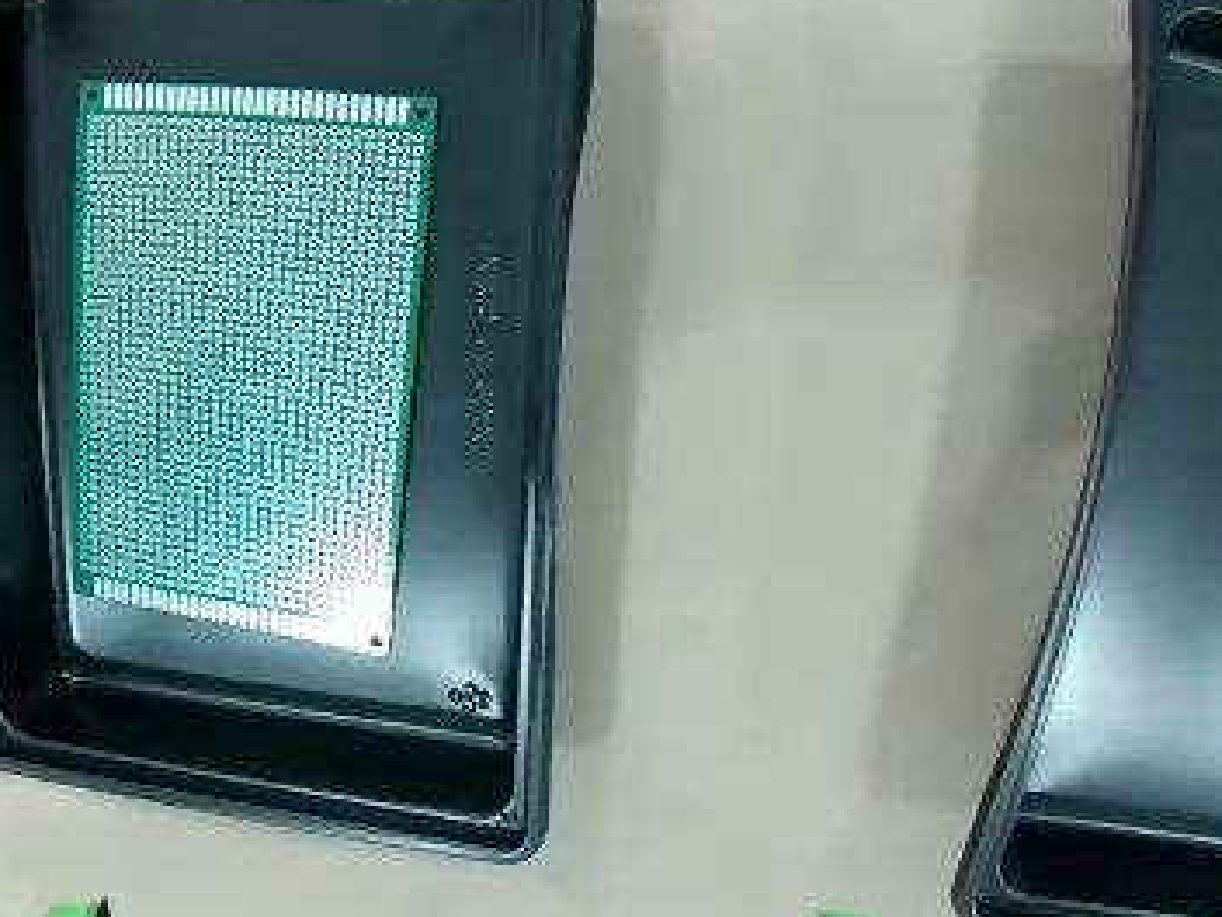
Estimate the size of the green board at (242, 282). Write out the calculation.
True size ≈ 12.0 cm
Opposite edges: (213, 621), (259, 88)
Size in pixels = √((259 − 213)² + (621 − 88)²) = 535 px
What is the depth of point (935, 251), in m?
0.221
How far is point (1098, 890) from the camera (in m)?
0.230
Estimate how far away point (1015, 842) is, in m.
0.242
